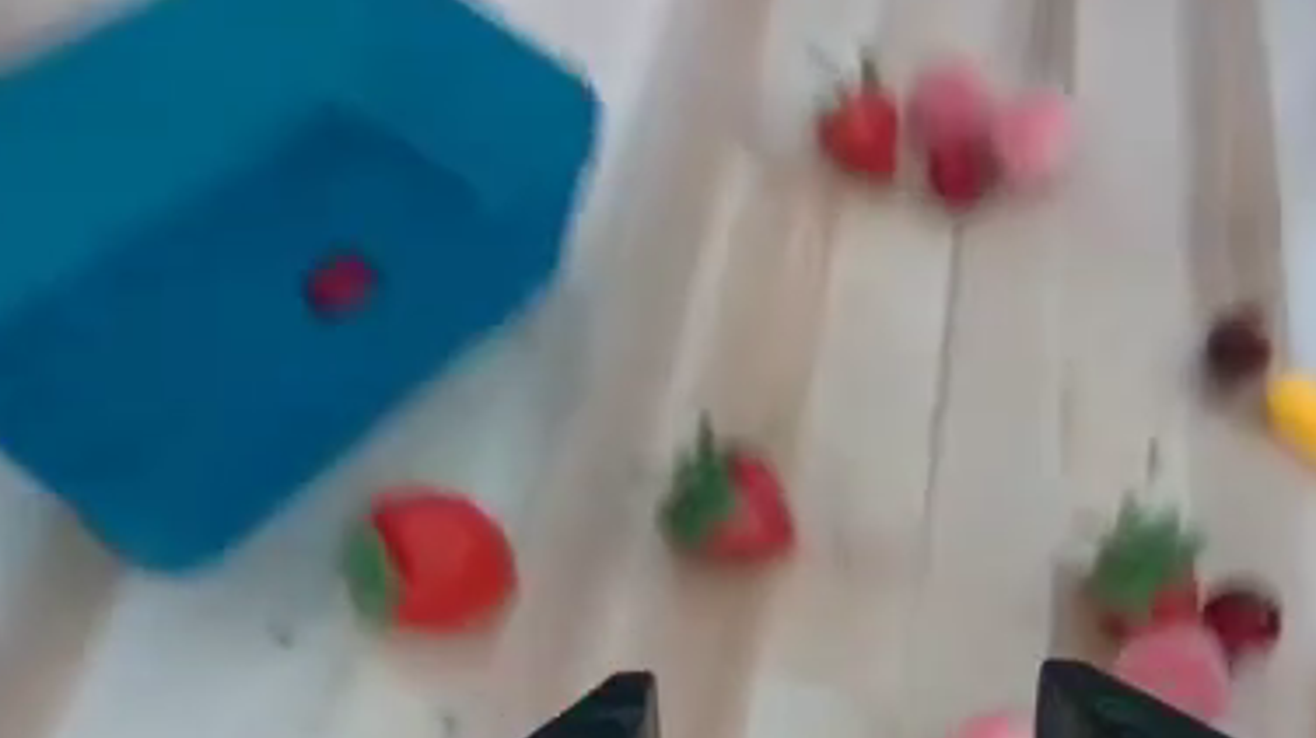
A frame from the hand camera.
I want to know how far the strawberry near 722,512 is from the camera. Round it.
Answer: 32 centimeters
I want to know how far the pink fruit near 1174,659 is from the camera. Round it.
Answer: 33 centimeters
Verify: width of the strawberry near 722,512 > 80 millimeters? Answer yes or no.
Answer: no
